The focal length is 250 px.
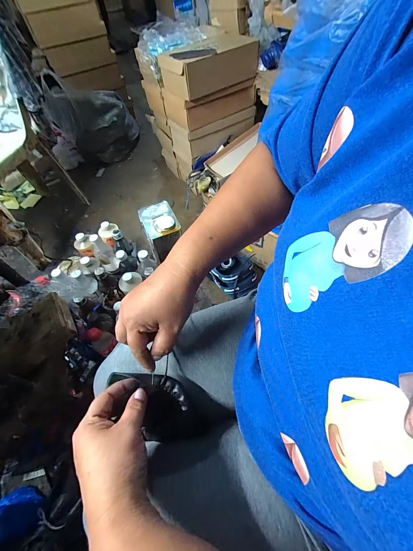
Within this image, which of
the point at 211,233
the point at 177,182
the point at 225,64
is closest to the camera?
the point at 211,233

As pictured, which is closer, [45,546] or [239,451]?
[239,451]

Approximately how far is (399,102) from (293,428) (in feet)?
0.75

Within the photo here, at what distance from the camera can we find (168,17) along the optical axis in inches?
65.28

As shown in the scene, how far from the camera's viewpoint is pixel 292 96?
0.62 meters

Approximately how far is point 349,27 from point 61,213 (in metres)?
1.25

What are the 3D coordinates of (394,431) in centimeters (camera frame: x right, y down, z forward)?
(8.9, 7.4, 11.8)

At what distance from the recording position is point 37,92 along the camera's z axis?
79.8 cm

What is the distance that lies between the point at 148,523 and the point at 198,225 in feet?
0.87

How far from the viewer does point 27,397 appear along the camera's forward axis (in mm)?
454

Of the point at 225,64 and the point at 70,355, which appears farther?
the point at 225,64

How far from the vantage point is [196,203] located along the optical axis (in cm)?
114.8

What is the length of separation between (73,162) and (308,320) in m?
1.57

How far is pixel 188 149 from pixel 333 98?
2.914 ft

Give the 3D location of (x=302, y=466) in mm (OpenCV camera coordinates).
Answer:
(75, 150, 196)

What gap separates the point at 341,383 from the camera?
0.484 ft

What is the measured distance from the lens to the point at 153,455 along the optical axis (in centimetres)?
30.9

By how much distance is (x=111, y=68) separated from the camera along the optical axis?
1.43 m

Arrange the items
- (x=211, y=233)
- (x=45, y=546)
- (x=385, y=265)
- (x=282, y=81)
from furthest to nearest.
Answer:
(x=282, y=81) → (x=45, y=546) → (x=211, y=233) → (x=385, y=265)

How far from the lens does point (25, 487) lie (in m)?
0.61

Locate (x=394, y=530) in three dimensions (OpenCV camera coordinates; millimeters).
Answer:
(85, 116, 113)

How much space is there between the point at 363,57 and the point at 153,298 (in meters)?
0.26

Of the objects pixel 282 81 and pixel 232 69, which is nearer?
pixel 282 81
